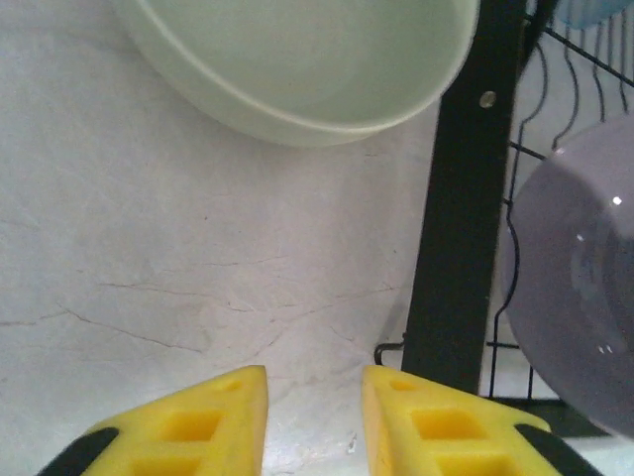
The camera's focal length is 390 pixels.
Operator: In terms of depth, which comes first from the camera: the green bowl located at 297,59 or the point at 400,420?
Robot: the point at 400,420
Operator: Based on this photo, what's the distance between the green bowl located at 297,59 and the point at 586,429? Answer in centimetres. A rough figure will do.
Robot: ~26 centimetres
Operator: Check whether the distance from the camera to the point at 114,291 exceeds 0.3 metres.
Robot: no
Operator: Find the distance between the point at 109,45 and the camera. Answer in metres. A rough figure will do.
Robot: ~0.17 metres
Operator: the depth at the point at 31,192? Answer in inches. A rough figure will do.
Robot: ~6 inches
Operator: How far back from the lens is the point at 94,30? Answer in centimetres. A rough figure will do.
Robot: ~17 centimetres
